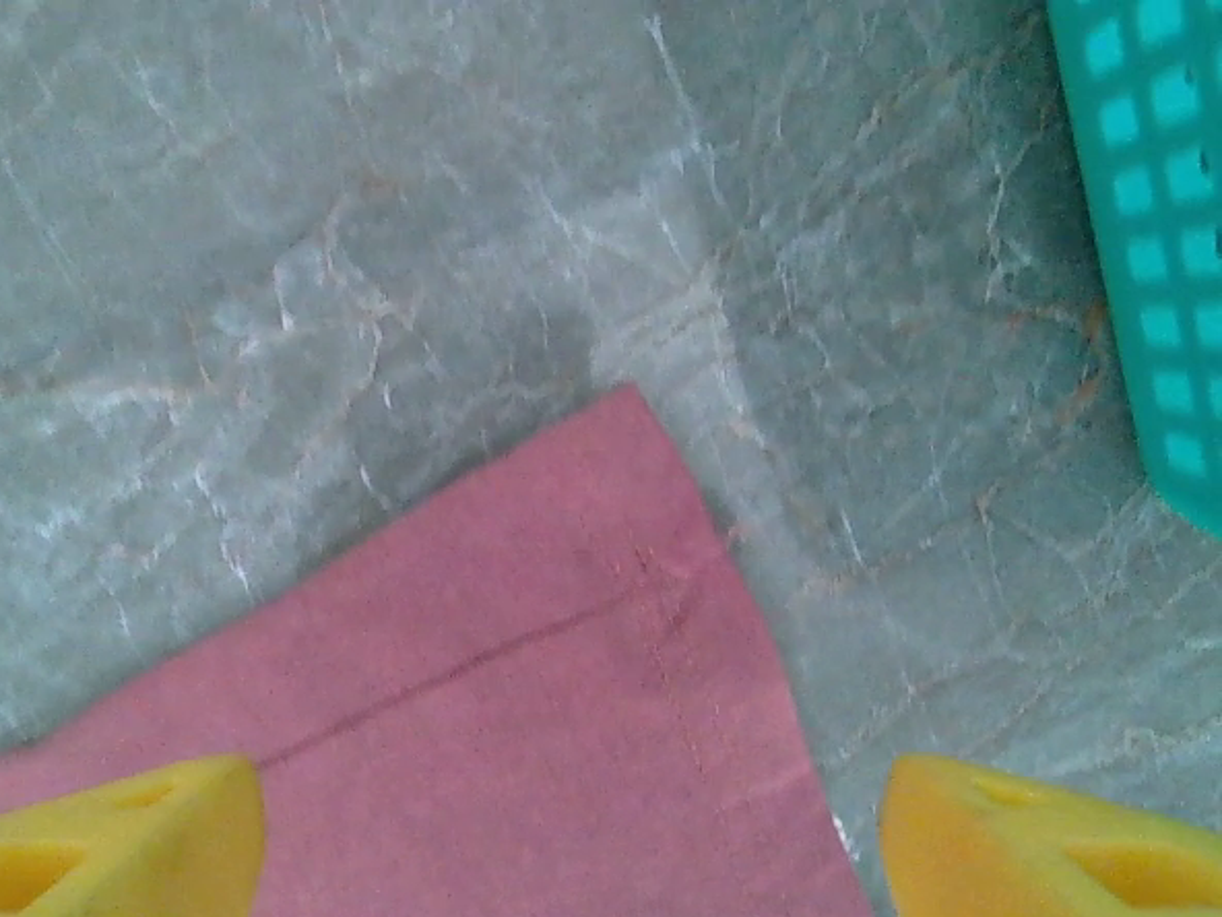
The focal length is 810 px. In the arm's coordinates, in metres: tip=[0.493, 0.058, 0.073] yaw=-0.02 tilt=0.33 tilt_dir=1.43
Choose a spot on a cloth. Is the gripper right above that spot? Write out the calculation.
Cloth: at (517, 723)
Where the gripper would land: (559, 648)
Offset right in the picture ~ -0.008 m
Offset up in the picture ~ -0.014 m
Picture right, in the arm's axes = (cos(yaw), sin(yaw)) = (cos(-0.02), sin(-0.02)) = (1.000, -0.020)
Picture up, in the arm's axes = (-sin(yaw), cos(yaw)) = (0.020, 1.000)
Move = offset right * picture right + offset up * picture up = -0.008 * (1.000, -0.020) + (-0.014) * (0.020, 1.000) = (-0.008, -0.014) m
Goal = tip + move = (0.493, 0.058) + (-0.008, -0.014) = (0.485, 0.044) m
Length of the move = sqrt((-0.008)**2 + (-0.014)**2) = 0.016 m
Lined up (within 0.02 m)? 0.016 < 0.02, so yes
